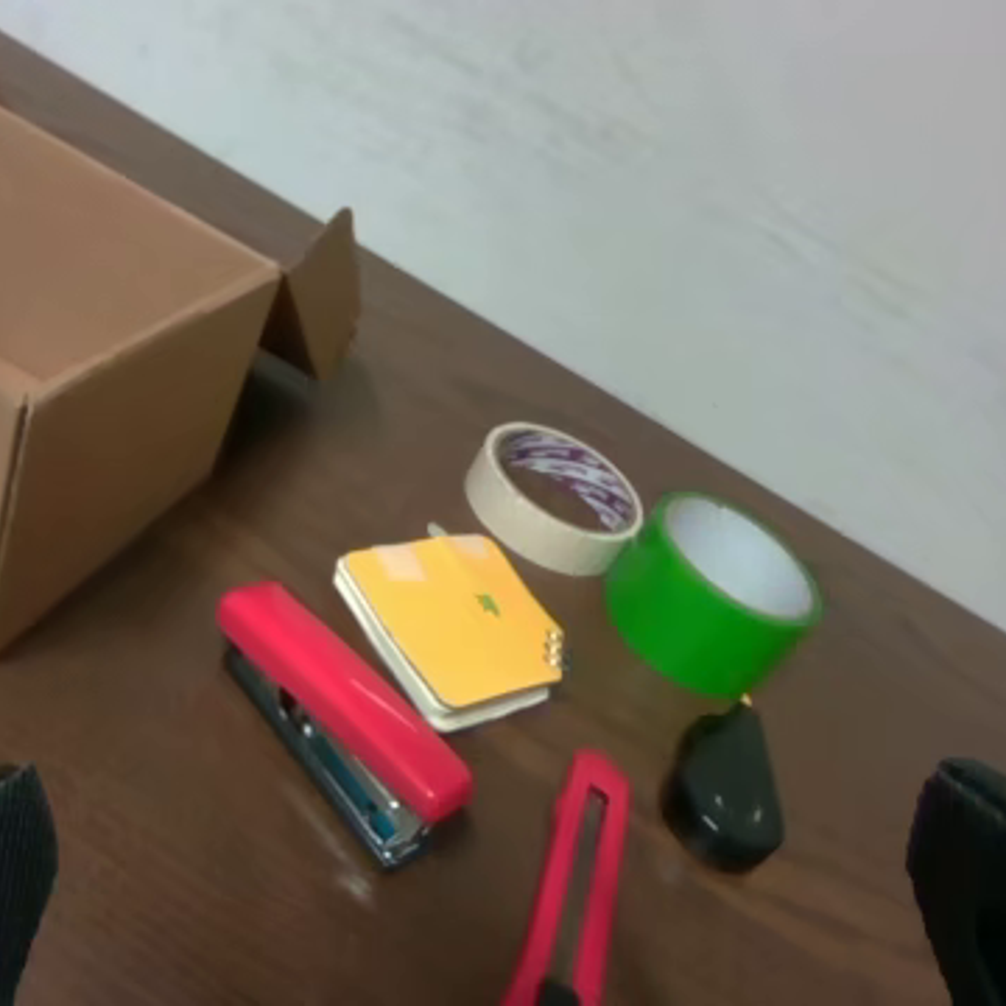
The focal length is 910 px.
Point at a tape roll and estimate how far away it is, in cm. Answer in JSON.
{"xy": [716, 632], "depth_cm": 39.0}
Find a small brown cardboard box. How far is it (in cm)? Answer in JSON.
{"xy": [1, 339], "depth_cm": 37.9}
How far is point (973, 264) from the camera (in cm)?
51.9
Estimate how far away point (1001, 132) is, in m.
0.488
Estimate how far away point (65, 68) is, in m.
0.652
